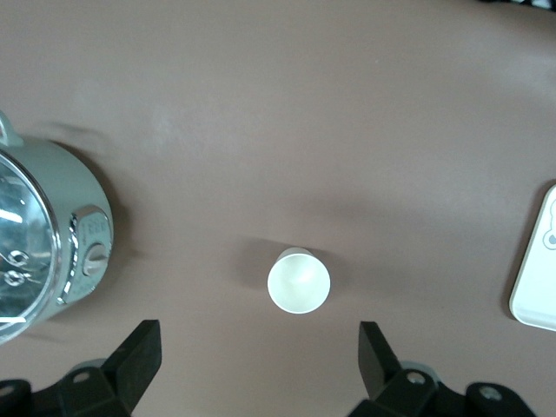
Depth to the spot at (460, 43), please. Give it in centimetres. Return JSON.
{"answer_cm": 46.3}
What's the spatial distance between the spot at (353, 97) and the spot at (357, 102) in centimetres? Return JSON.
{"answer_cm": 0.9}
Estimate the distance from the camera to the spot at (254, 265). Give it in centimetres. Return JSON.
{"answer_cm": 49.9}
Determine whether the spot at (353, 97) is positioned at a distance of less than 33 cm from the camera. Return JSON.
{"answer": false}
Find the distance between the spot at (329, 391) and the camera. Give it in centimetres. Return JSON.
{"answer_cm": 52.4}
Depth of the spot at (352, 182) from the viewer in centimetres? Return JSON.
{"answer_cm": 48.5}
